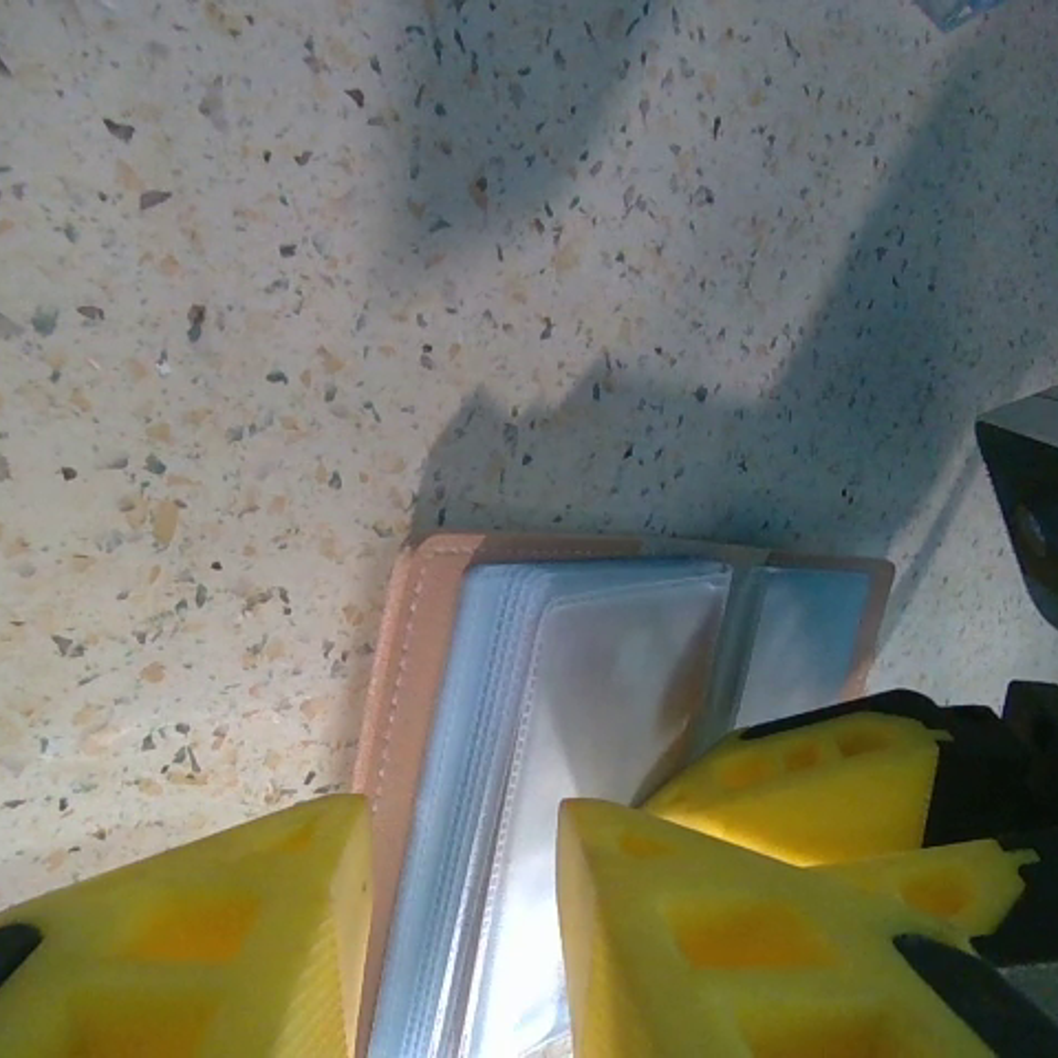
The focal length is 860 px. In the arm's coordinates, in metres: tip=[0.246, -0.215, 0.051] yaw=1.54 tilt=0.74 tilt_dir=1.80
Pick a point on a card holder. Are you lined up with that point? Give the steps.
Card holder: at (629, 640)
Where the gripper would land if it went straight down: (274, 702)
Error right in the picture ≈ 0.063 m
Error up in the picture ≈ -0.004 m
Picture right, in the arm's axes = (cos(yaw), sin(yaw)) = (cos(1.54), sin(1.54)) = (0.031, 1.000)
Picture up, in the arm's axes = (-sin(yaw), cos(yaw)) = (-1.000, 0.031)
Move = error right × picture right + error up × picture up = 0.063 × (0.031, 1.000) + (-0.004) × (-1.000, 0.031) = (0.006, 0.063) m
Goal = tip + move = (0.246, -0.215) + (0.006, 0.063) = (0.252, -0.152) m
Distance to move = √(0.006² + 0.063²) = 0.063 m
Lined up (within 0.02 m)? 0.063 ≥ 0.02, so no
